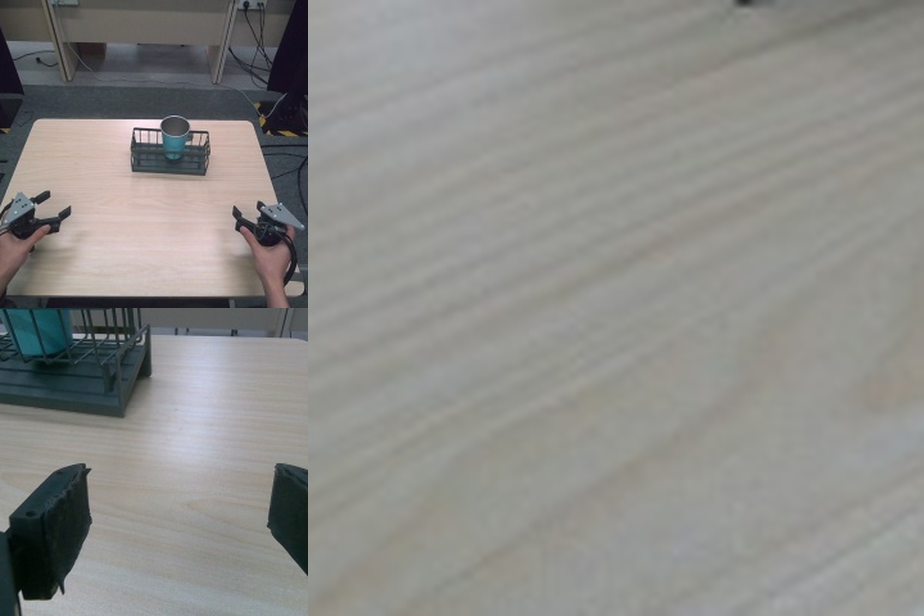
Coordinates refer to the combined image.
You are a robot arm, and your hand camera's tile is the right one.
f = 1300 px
Operator: Does the spot at pixel <550, 523> lie beyond 30 cm of the camera? (Y/N)
Robot: N.
Operator: Does the spot at pixel <364, 344> lie beyond 10 cm of the camera? (Y/N)
Robot: Y.
Operator: Does the spot at pixel <640, 212> lie beyond 10 cm of the camera? (Y/N)
Robot: Y.
Operator: Does the spot at pixel <526, 26> lie beyond 62 cm of the camera? (Y/N)
Robot: N.
